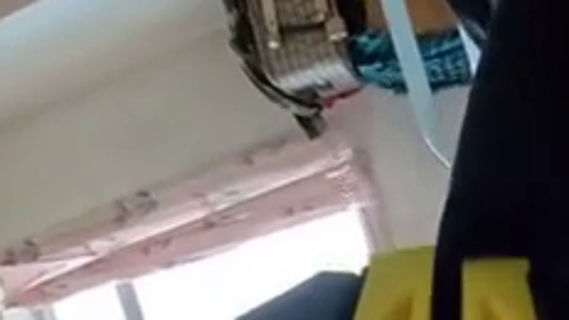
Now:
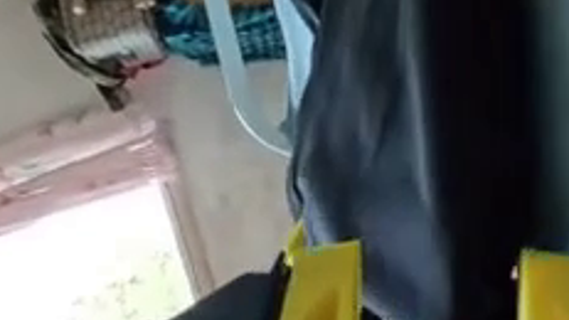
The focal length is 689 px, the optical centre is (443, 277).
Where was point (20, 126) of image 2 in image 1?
[222, 155]
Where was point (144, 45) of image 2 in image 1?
[338, 75]
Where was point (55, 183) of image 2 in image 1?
[255, 209]
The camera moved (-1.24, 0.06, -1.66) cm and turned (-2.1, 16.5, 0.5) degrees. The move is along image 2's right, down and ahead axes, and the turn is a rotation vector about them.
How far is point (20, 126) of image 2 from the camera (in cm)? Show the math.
In image 1: (222, 155)
Lens distortion: too large to triangulate
Depth by eye ≈ 310.8 cm
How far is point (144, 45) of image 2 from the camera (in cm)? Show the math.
In image 1: (338, 75)
Lens distortion: too large to triangulate
Depth by eye ≈ 258.4 cm
